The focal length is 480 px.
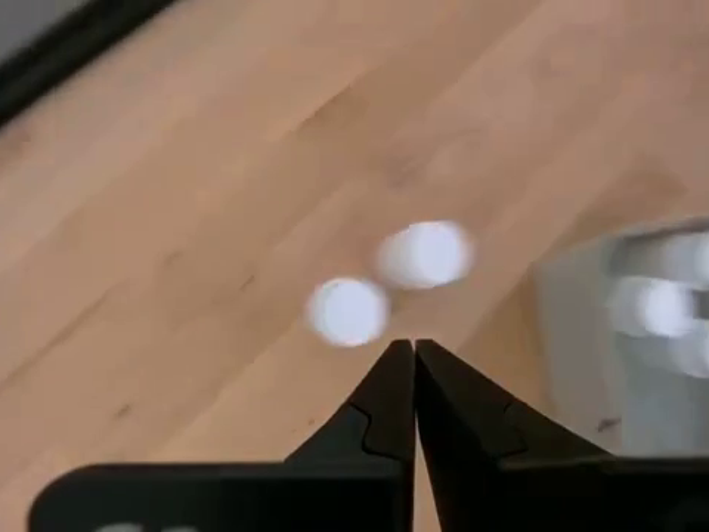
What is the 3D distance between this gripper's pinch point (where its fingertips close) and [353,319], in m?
0.148

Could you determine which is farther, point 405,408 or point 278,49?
point 278,49

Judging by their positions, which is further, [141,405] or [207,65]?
[207,65]

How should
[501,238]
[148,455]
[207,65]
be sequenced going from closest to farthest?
[148,455] < [207,65] < [501,238]

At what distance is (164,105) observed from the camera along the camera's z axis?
31.7 cm

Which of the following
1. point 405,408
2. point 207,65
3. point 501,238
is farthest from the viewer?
point 501,238

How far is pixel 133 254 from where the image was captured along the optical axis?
305mm

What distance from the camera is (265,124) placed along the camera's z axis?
1.080ft

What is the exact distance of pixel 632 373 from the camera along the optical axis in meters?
0.364

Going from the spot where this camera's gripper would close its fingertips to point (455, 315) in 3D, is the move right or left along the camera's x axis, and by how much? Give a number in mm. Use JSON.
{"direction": "right", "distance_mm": 60}

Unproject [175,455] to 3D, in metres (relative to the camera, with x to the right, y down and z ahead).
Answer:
(-0.112, 0.118, 0.298)

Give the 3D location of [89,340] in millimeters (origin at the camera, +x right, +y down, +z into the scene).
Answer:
(-163, 46, 295)

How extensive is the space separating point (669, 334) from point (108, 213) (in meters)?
0.359

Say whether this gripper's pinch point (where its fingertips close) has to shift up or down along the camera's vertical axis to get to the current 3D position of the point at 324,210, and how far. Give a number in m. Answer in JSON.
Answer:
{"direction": "up", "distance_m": 0.058}

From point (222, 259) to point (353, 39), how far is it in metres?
0.184

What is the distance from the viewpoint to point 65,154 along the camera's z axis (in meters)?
0.303

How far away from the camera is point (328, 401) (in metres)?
0.319

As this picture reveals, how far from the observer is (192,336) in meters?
0.307

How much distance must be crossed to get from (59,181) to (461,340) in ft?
0.933

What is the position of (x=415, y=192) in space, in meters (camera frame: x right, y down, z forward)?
(0.044, -0.053, 0.345)

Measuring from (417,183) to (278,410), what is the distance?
0.184 meters

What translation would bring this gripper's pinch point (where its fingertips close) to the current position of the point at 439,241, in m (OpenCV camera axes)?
(0.035, -0.034, 0.161)

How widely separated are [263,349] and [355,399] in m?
0.248

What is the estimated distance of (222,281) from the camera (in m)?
0.314

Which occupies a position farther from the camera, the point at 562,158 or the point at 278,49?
the point at 562,158

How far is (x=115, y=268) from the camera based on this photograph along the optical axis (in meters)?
0.302

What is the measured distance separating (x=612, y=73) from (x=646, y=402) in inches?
10.52
